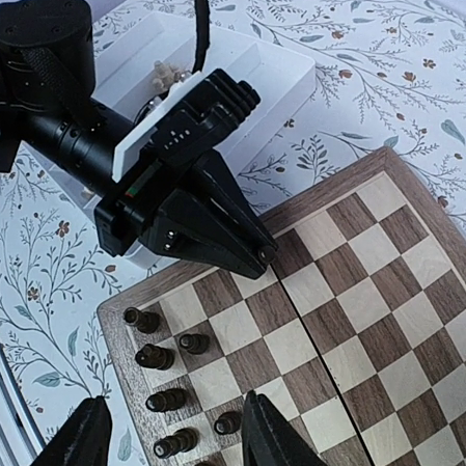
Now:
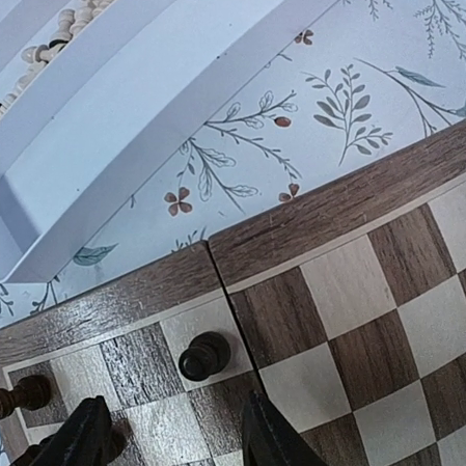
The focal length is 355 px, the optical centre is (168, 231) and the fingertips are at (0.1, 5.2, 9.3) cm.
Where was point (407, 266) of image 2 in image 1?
[348, 221]
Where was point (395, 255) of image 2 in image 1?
[342, 217]
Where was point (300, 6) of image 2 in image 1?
[286, 105]
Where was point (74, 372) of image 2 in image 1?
[176, 304]
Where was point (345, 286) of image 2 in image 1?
[318, 234]
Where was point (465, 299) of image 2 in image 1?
[386, 234]
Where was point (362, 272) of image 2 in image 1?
[326, 227]
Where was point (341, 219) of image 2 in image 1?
[312, 205]
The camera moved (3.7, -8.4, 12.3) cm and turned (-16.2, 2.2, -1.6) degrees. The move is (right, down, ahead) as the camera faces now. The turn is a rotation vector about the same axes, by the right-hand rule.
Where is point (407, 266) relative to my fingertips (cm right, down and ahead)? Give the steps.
In image 1: (348, 221)
Lens distortion: large, but it mostly cancels out here
With the camera's turn undone = (348, 221) rotated by (16.2, -2.2, 1.6) degrees = (341, 123)
Disparity in y = 123 − 266 = -143 px
Pixels from centre = 123 − 231 = -108 px
Depth = (focal length × move down − pixels from centre × move ahead) ÷ disparity = (355 × (-8.4) − (-108) × 12.3) ÷ (-143) = (-2982 − (-1328.4)) ÷ (-143) = -1653.6 ÷ (-143) = 11.6 cm
Right of the camera ≈ 9.3 cm
Down from the camera ≈ 1.4 cm
From the fingertips = (right, down, depth) − fingertips = (9.3, 1.4, 11.6) − (0.1, 5.2, 9.3) = (9.2, -3.8, 2.3) cm
Would the fingertips close on that exact spot? no
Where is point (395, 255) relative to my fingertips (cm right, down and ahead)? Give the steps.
In image 1: (342, 217)
Lens distortion: large, but it mostly cancels out here
With the camera's turn undone = (342, 217) rotated by (16.2, -2.2, 1.6) degrees = (335, 119)
Disparity in y = 119 − 255 = -136 px
Pixels from centre = 119 − 231 = -112 px
Depth = (focal length × move down − pixels from centre × move ahead) ÷ disparity = (355 × (-8.4) − (-112) × 12.3) ÷ (-136) = (-2982 − (-1377.6)) ÷ (-136) = -1604.4 ÷ (-136) = 11.8 cm
Right of the camera ≈ 8.8 cm
Down from the camera ≈ 1.0 cm
From the fingertips = (right, down, depth) − fingertips = (8.8, 1.0, 11.8) − (0.1, 5.2, 9.3) = (8.7, -4.2, 2.5) cm
Would the fingertips close on that exact spot? no
